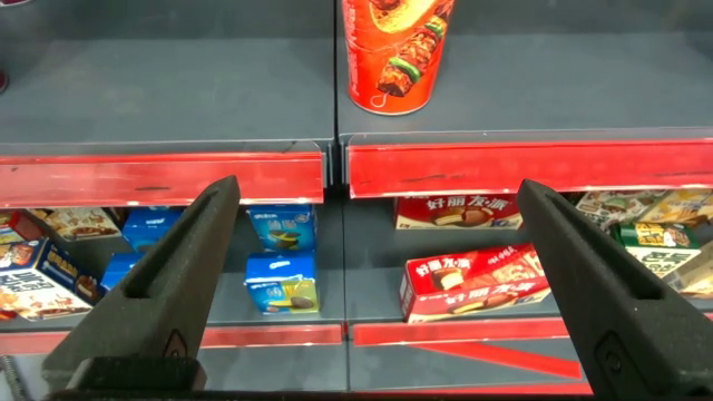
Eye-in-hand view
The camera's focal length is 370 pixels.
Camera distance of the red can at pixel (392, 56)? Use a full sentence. Measured from the camera, the red can at pixel (392, 56) is 0.249 meters away.
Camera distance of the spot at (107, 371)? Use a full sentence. Measured from the camera, the spot at (107, 371) is 0.060 meters away.
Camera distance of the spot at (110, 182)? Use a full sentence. Measured from the camera, the spot at (110, 182) is 0.263 meters away.
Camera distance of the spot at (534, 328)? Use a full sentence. Measured from the camera, the spot at (534, 328) is 0.605 meters away.
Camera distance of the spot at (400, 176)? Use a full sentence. Measured from the camera, the spot at (400, 176) is 0.285 meters away.
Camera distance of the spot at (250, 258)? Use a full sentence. Measured from the camera, the spot at (250, 258) is 0.552 meters away.
